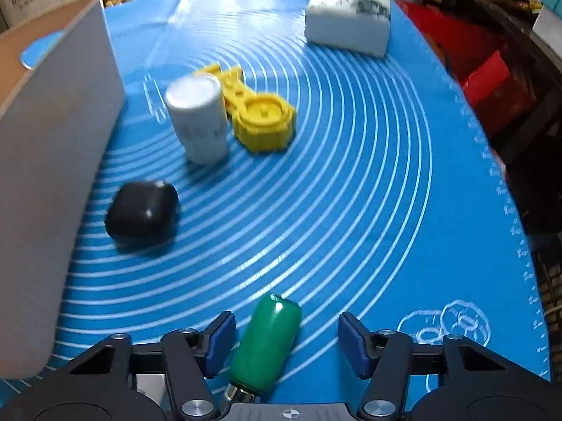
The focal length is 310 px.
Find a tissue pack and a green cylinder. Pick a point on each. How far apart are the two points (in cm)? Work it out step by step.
Tissue pack: pixel (348, 17), depth ≈ 24.0 cm
Green cylinder: pixel (267, 348), depth ≈ 13.6 cm
Gap in the image plane ≈ 28.4 cm
Depth gap = 24.0 − 13.6 = 10.4 cm
Straight-line distance = √(gap in the image plane² + depth gap²) = √(28.4² + 10.4²) = 30.2 cm
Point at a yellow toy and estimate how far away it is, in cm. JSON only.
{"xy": [259, 116], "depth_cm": 20.4}
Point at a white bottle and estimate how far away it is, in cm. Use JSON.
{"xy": [199, 122], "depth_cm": 16.9}
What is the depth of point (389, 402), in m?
0.060
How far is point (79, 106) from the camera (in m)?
0.154
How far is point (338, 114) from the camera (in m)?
0.236
